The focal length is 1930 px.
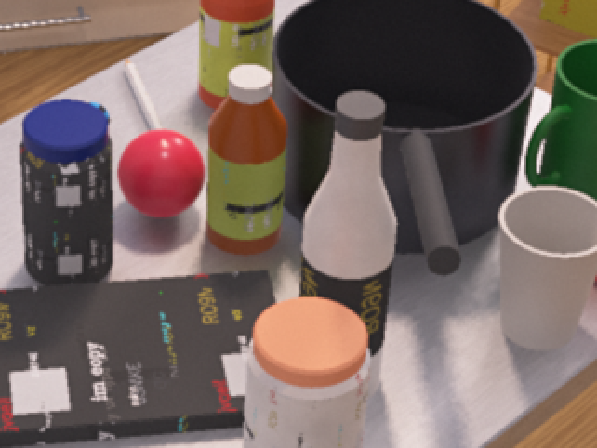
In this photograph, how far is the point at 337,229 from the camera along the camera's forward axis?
1.228 meters

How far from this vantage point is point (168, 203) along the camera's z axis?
1.432 metres

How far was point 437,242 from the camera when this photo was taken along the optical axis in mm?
1233

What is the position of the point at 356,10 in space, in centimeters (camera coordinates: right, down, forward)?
(4.6, -17.0, 153.3)

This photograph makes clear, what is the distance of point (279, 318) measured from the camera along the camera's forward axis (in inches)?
47.32

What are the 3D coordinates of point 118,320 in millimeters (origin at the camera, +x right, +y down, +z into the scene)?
(-126, 68, 1352)

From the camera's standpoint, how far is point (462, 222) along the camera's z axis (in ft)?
4.737

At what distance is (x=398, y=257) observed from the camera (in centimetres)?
144.5

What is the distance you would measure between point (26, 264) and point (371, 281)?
0.284m

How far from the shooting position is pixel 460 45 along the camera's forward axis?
1.543 metres

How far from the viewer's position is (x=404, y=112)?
5.196 feet

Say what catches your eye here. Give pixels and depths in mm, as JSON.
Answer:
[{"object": "book", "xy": [119, 357], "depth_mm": 1322}, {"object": "bottle", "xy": [354, 225], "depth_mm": 1225}]
